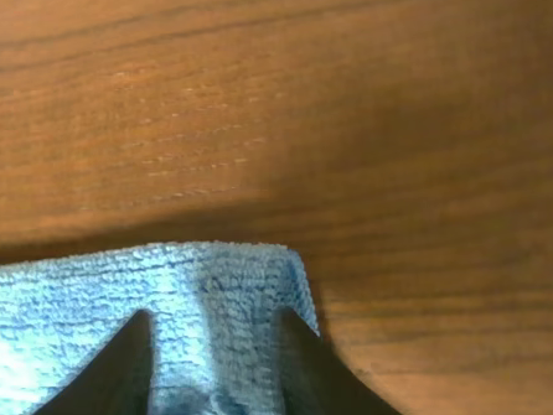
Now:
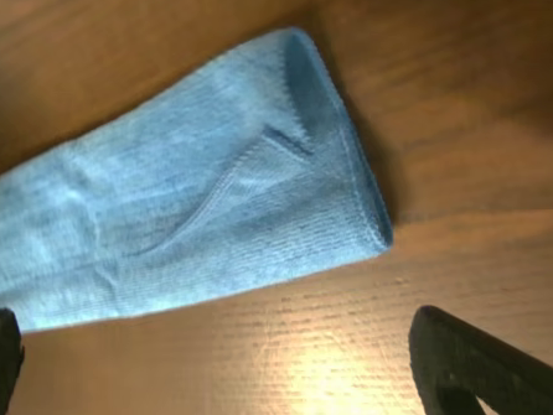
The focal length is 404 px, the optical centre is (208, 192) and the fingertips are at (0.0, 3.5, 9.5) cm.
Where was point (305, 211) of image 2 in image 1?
out of view
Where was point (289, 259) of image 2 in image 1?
out of view
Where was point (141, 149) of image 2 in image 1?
[24, 334]
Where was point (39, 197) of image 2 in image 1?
out of view
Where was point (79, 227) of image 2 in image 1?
out of view
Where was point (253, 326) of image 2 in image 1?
out of view
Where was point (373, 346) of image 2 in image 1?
out of view
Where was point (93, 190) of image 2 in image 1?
out of view
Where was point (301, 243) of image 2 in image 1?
out of view
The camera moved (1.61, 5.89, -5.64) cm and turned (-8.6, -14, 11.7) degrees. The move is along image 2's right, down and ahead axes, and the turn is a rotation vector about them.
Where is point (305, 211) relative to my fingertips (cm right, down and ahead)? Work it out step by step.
Match in image 1: out of view, so can't triangulate
Depth ≈ 16.9 cm
Right of the camera = (x − centre x) × depth / focal length = (305 − 208) × 16.9 / 404 = 4.1 cm
Down from the camera = (y − centre y) × depth / focal length = (211 − 192) × 16.9 / 404 = 0.8 cm
Offset = (right, down, depth) − fingertips = (4.1, 0.8, 16.9) − (0.0, 3.5, 9.5) = (4.1, -2.7, 7.4) cm
Between the fingers? no
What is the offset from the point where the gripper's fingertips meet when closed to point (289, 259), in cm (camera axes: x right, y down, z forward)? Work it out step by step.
Match in image 1: out of view, so can't triangulate
Depth ≈ 17.3 cm
Right of the camera = (x − centre x) × depth / focal length = (289 − 208) × 17.3 / 404 = 3.5 cm
Down from the camera = (y − centre y) × depth / focal length = (259 − 192) × 17.3 / 404 = 2.9 cm
Offset = (right, down, depth) − fingertips = (3.5, 2.9, 17.3) − (0.0, 3.5, 9.5) = (3.5, -0.6, 7.8) cm
Between the fingers? no
